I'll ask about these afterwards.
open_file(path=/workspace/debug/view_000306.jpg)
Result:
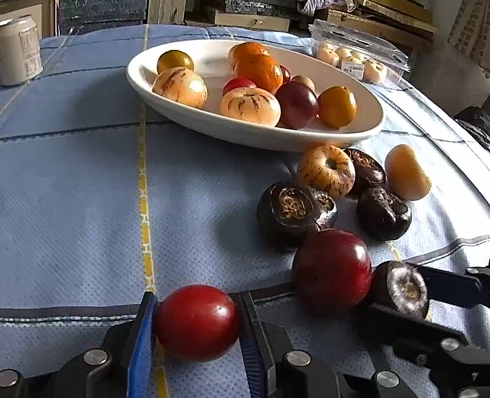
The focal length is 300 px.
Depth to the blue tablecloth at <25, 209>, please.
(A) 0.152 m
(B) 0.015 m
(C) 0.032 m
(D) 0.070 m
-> (A)
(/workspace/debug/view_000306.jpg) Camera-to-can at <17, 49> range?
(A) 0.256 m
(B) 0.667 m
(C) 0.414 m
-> (A)
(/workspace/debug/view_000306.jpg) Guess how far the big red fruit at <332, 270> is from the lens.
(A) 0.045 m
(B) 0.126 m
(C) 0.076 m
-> (B)
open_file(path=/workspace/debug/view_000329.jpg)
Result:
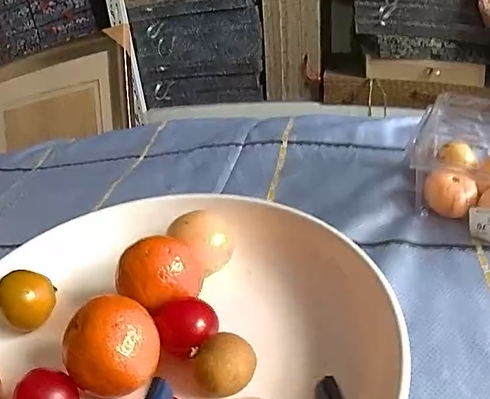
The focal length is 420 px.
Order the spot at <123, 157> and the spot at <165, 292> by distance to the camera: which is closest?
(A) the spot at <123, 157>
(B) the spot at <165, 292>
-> (B)
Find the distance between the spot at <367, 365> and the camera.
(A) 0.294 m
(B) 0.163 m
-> (B)
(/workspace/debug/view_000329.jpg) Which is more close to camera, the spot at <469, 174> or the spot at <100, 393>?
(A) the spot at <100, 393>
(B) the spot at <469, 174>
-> (A)
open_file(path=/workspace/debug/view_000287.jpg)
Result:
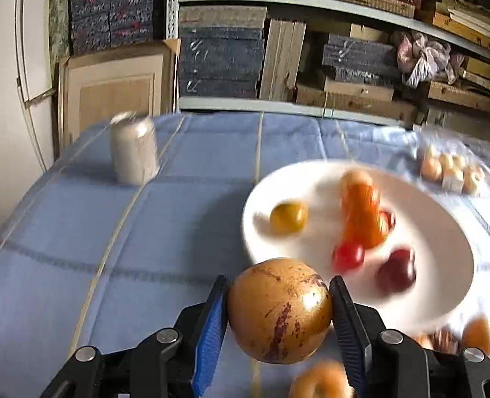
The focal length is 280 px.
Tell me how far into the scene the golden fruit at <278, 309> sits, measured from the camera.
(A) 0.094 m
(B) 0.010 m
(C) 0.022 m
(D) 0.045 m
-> (A)
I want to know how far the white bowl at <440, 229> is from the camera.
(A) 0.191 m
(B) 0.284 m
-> (B)
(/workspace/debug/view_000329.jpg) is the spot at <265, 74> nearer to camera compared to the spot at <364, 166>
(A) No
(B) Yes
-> (A)
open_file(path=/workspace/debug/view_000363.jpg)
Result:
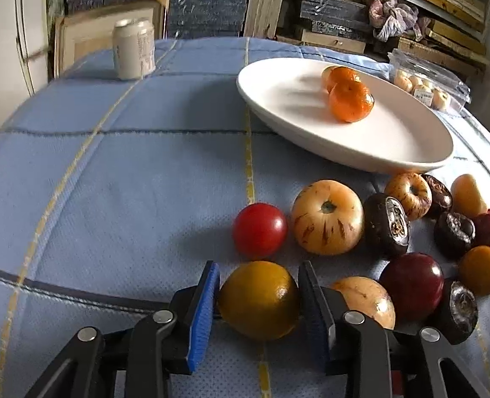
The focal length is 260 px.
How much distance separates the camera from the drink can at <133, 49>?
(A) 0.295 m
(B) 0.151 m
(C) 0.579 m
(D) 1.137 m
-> (A)
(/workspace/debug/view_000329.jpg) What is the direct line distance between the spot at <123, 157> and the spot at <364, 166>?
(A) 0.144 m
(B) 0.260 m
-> (B)
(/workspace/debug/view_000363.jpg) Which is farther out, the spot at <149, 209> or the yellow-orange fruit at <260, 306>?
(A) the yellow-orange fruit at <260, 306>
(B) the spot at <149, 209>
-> (B)
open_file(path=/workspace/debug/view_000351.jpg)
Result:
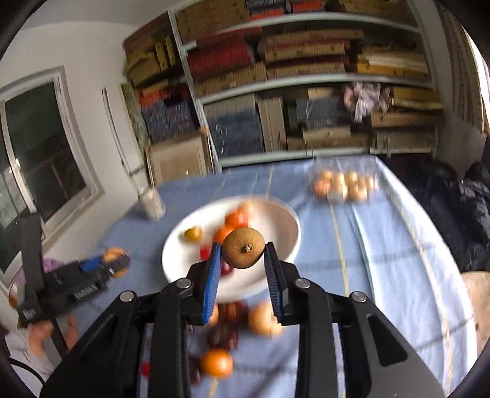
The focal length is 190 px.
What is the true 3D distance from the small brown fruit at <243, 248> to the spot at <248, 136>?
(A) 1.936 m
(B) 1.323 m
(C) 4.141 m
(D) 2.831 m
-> (B)
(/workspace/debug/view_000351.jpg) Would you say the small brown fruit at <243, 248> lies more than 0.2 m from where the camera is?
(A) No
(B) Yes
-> (A)
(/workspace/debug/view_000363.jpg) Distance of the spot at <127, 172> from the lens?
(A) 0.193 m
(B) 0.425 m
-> (A)
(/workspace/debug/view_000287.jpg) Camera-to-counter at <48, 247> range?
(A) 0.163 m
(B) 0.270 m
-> (B)
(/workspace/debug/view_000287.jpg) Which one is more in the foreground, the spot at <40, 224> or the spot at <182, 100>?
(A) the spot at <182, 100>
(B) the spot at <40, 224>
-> (B)
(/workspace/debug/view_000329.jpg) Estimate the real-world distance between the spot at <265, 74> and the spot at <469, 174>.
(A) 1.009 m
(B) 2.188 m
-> (A)
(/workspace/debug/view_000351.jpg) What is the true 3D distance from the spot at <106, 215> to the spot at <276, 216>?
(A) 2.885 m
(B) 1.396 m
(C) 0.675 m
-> (B)
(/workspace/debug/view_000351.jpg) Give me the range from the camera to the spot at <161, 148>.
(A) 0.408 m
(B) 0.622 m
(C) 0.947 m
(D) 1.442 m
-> (D)
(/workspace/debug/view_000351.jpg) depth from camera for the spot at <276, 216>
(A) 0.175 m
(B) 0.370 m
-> (B)
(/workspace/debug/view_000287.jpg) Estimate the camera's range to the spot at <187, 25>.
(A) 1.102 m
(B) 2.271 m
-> (A)
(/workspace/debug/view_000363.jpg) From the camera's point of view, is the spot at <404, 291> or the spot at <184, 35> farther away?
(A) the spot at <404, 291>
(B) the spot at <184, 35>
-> (B)
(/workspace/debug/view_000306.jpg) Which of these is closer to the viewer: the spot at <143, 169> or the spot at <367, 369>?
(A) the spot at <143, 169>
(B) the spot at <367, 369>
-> (B)
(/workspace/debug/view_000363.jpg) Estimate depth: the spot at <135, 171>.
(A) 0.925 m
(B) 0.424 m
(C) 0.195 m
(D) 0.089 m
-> (C)
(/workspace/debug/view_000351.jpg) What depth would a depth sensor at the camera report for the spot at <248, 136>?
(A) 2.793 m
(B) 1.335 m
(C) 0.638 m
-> (B)
